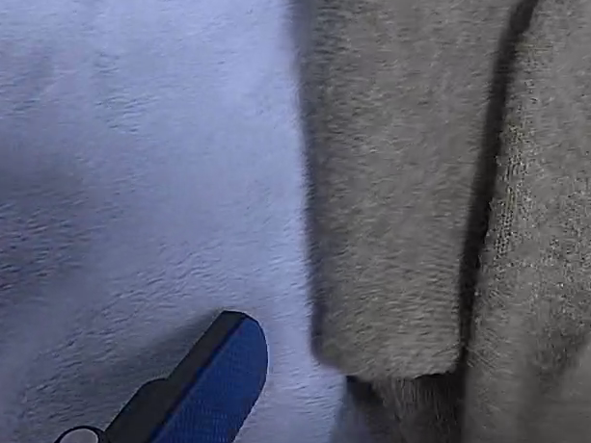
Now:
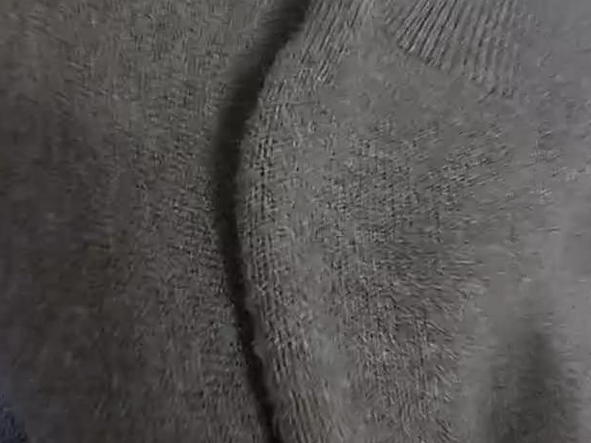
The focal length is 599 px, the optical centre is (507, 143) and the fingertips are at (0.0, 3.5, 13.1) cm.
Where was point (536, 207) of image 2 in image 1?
out of view
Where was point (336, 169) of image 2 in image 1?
[573, 75]
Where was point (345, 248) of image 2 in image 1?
[573, 122]
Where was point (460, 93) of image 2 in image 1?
out of view
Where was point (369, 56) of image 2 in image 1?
out of view
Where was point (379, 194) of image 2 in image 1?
out of view
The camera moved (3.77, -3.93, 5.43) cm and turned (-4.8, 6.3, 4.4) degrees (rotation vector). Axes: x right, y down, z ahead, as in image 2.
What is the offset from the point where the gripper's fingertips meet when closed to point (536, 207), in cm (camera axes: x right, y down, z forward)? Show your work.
In image 1: out of view, so can't triangulate
Depth ≈ 17.7 cm
Right of the camera = (x − centre x) × depth ÷ focal length = (536 − 507) × 17.7 ÷ 599 = 0.9 cm
Down from the camera = (y − centre y) × depth ÷ focal length = (207 − 143) × 17.7 ÷ 599 = 1.9 cm
From the fingertips = (right, down, depth) − fingertips = (0.9, 1.9, 17.7) − (0.0, 3.5, 13.1) = (0.9, -1.6, 4.6) cm
Between the fingers? no
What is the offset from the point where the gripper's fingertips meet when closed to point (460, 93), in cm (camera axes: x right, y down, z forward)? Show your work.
In image 1: out of view, so can't triangulate
Depth ≈ 15.4 cm
Right of the camera = (x − centre x) × depth ÷ focal length = (460 − 507) × 15.4 ÷ 599 = -1.2 cm
Down from the camera = (y − centre y) × depth ÷ focal length = (93 − 143) × 15.4 ÷ 599 = -1.3 cm
From the fingertips = (right, down, depth) − fingertips = (-1.2, -1.3, 15.4) − (0.0, 3.5, 13.1) = (-1.2, -4.8, 2.3) cm
Between the fingers? no
